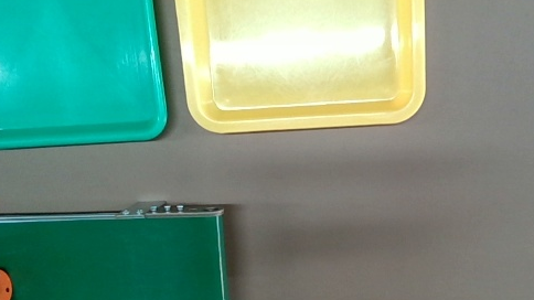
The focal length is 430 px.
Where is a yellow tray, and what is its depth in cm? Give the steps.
Location: (305, 17)
Edges: (178, 25), (425, 22)
Size in the image = √((425 - 178)² + (25 - 22)²) = 247 px
Actual size ≈ 26.7 cm
Distance from the camera = focal length × actual size / size in the image = 430 × 26.7 / 247 = 46.5 cm
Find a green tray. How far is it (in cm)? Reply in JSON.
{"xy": [56, 27], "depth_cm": 48.1}
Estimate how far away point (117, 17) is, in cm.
47.8
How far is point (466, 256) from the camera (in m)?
0.53
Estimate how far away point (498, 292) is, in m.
0.54
